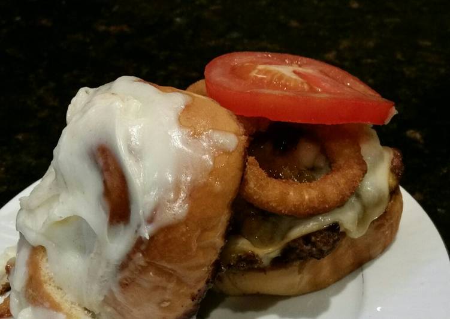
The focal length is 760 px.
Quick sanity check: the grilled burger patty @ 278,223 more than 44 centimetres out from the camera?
No.
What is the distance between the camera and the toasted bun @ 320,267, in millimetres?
Roughly 311 millimetres.
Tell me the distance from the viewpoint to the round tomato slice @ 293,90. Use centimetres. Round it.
Roughly 29 centimetres.
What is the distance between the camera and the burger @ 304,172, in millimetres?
Roughly 306 millimetres.
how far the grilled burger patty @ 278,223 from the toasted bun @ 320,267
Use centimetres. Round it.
Roughly 3 centimetres.
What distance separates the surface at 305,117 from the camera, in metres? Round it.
Roughly 0.28 metres.
